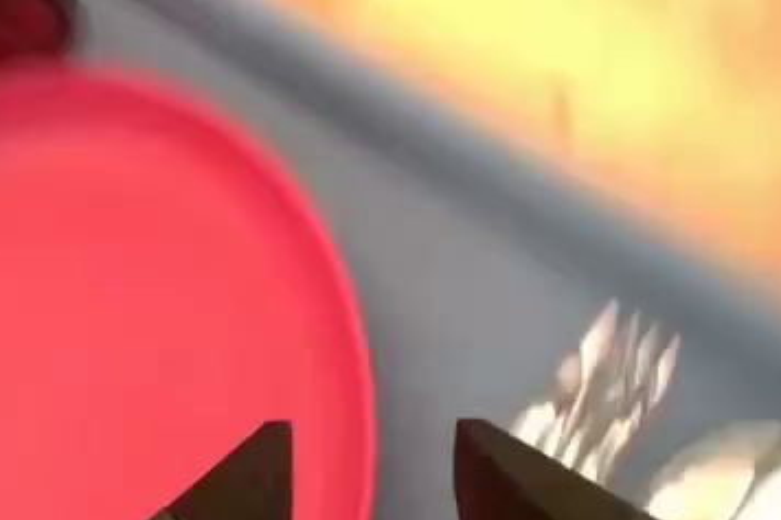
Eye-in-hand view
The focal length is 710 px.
With y growing downward, would a filter keeping objects whose y is greater than the y of the fork at x=604, y=393 keep the spoon at x=740, y=492?
Answer:
Yes
If the arm reached for the image centre instead of the spoon at x=740, y=492, which way would it need to shift to reach the spoon at x=740, y=492, left or right?
Answer:
Right
In the camera image, is it false that the fork at x=604, y=393 isn't on the spoon at x=740, y=492's right?
Answer:
No
Plotting raw top-origin pixel (x, y) centers on a standard y-up chart, which point sits nearer the chart's bottom, the spoon at x=740, y=492 or the fork at x=604, y=393?
Answer:
The fork
